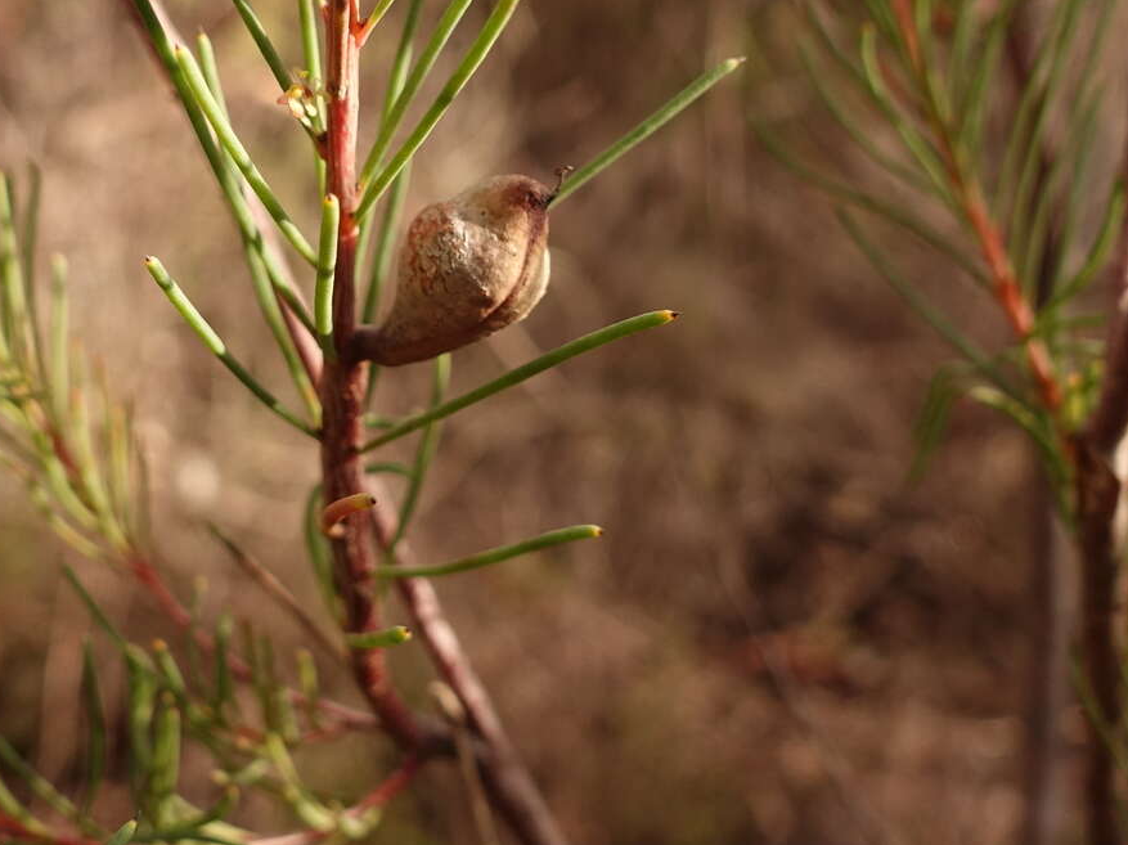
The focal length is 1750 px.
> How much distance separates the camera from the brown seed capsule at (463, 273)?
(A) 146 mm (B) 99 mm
(A) 146 mm
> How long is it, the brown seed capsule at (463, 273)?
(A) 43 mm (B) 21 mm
(B) 21 mm
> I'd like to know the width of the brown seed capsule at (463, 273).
12 mm
